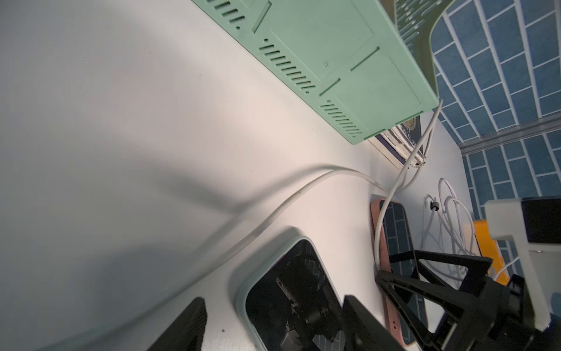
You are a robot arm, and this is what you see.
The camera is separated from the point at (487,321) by 0.14 metres.
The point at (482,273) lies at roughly 0.20 metres from the camera.
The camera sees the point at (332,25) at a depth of 0.14 metres.
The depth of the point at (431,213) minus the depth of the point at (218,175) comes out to 0.22 metres.
